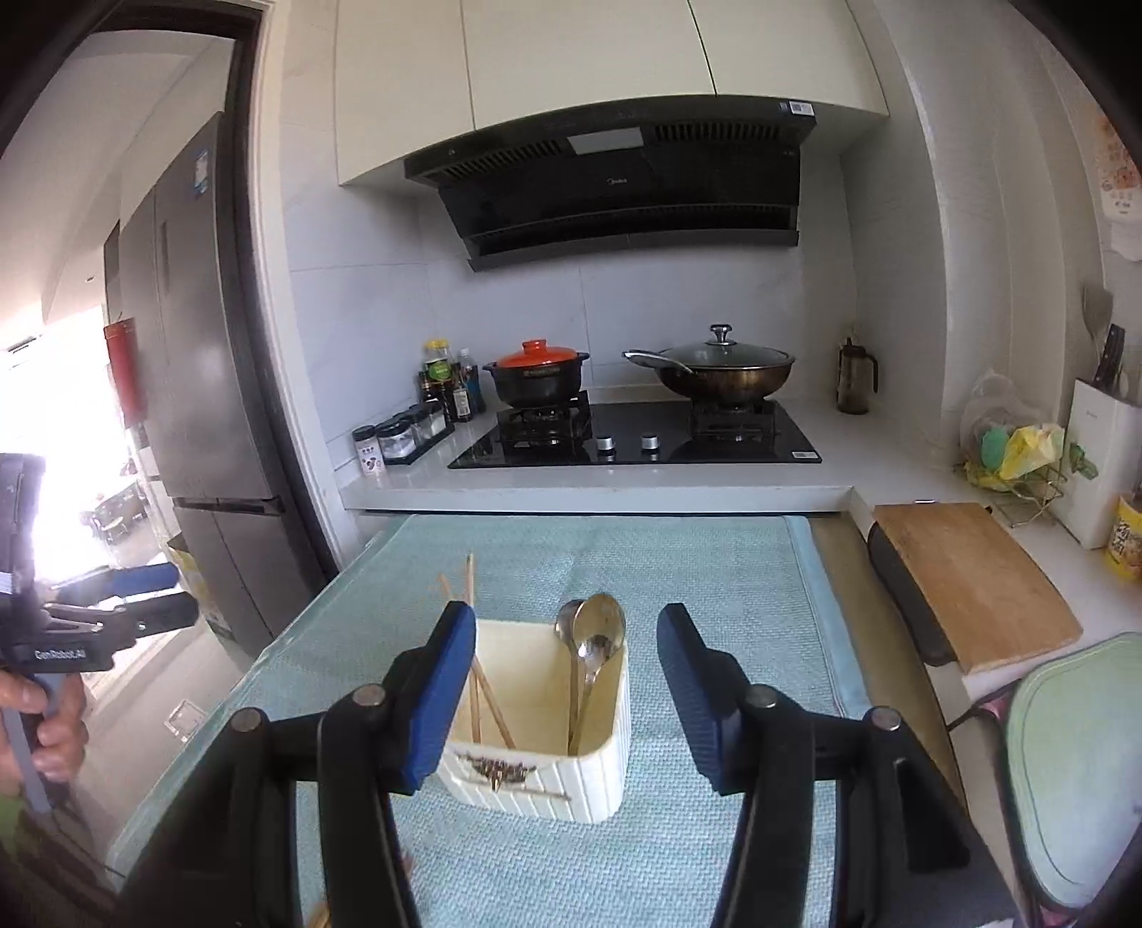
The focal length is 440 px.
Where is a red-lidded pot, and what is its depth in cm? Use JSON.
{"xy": [541, 375], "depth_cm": 93.0}
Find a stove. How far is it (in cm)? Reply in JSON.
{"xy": [569, 433], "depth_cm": 96.8}
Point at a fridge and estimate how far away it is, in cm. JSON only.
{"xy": [251, 546], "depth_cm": 102.8}
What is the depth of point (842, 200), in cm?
81.3
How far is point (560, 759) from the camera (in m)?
0.242
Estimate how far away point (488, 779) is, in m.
0.275
